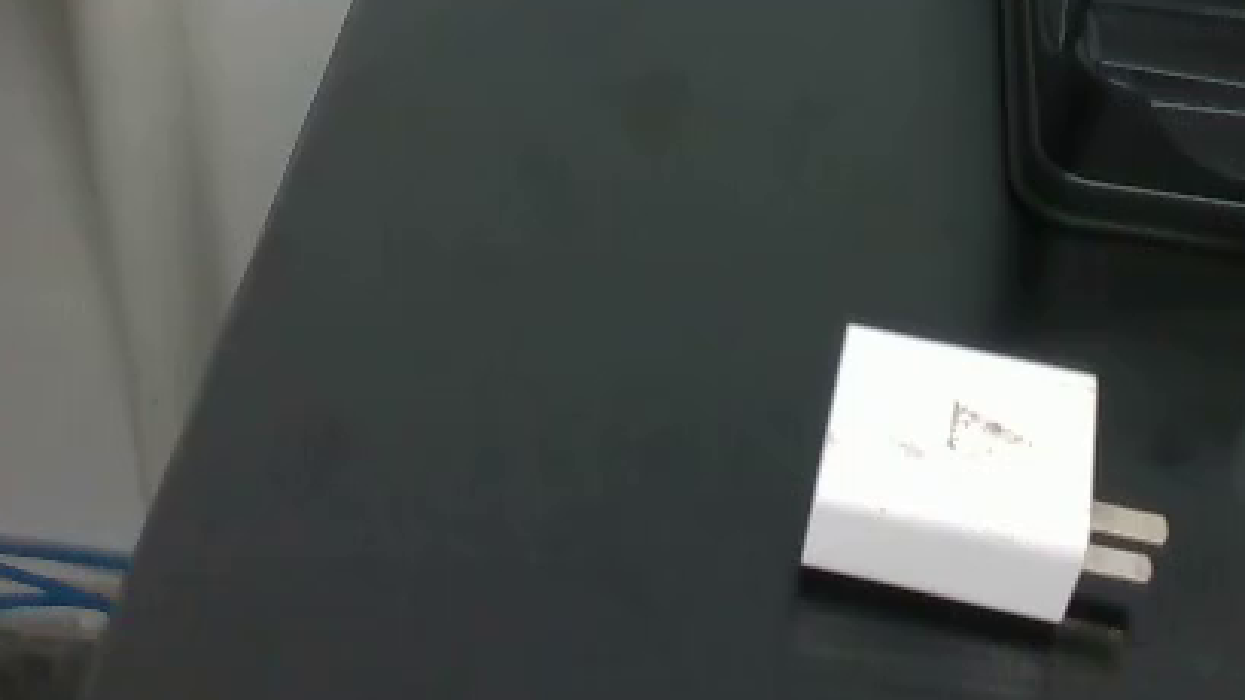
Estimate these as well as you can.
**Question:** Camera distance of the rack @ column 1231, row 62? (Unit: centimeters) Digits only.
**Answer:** 48.6

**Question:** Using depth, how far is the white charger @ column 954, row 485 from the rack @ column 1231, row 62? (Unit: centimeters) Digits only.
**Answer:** 17.5

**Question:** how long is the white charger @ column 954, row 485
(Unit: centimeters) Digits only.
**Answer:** 7.2

